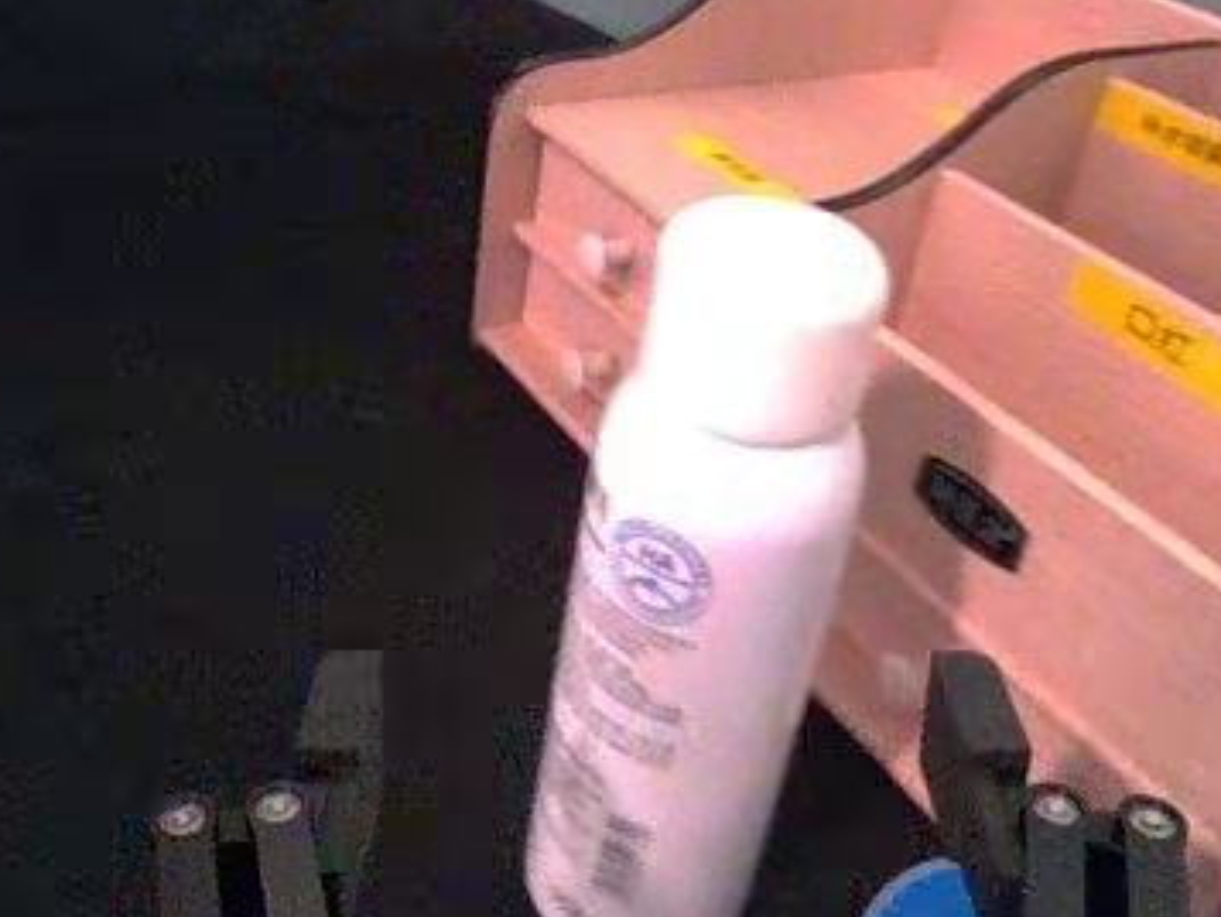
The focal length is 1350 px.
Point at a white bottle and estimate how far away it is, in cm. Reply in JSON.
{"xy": [726, 456], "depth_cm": 20.1}
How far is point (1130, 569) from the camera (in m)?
0.248
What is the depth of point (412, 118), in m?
0.606
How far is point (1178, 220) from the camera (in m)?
0.359
